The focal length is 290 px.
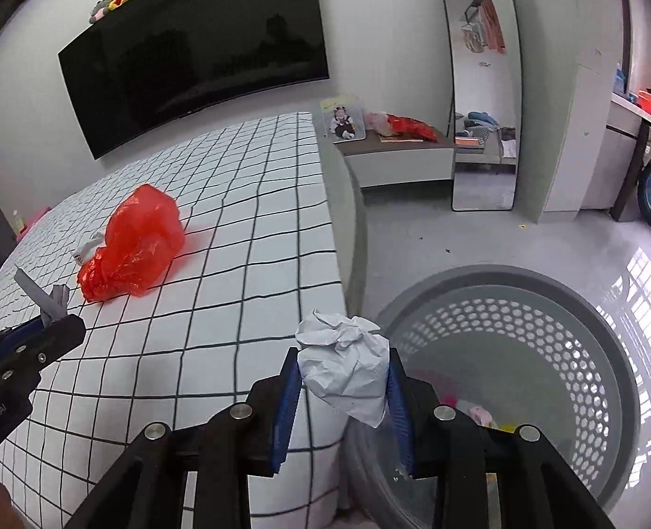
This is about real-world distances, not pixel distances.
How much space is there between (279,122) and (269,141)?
13.3 centimetres

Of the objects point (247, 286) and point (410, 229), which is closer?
point (247, 286)

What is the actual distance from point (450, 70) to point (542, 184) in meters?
0.783

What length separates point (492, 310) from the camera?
262 millimetres

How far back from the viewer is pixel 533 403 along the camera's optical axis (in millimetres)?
249

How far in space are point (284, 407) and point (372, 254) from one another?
1240 mm

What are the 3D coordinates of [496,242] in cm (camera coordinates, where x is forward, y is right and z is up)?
(125.5, 85.1, 12.5)

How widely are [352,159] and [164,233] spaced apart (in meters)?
1.181

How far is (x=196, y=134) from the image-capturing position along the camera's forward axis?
1.326 metres

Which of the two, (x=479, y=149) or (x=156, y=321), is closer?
(x=156, y=321)

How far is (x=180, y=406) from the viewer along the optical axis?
0.159 m

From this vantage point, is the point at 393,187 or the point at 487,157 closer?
the point at 487,157

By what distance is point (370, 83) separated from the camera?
1.230 metres

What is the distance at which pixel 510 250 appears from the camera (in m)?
1.204

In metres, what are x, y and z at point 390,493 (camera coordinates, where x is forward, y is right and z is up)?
(0.125, 0.037, -0.133)

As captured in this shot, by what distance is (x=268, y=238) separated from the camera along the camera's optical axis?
0.892 ft

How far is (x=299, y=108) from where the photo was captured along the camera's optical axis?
131.2 cm
